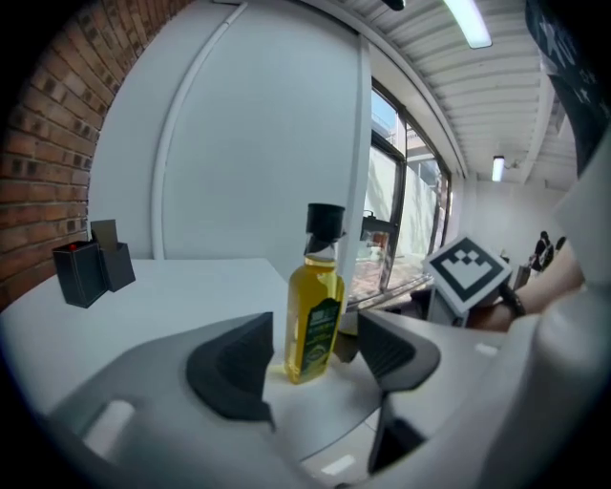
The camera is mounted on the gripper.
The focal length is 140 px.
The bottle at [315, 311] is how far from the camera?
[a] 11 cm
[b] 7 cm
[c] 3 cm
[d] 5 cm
a
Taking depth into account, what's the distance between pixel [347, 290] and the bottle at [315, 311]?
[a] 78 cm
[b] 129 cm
a
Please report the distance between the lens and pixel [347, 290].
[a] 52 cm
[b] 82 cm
b
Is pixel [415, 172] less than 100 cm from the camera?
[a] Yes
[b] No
b
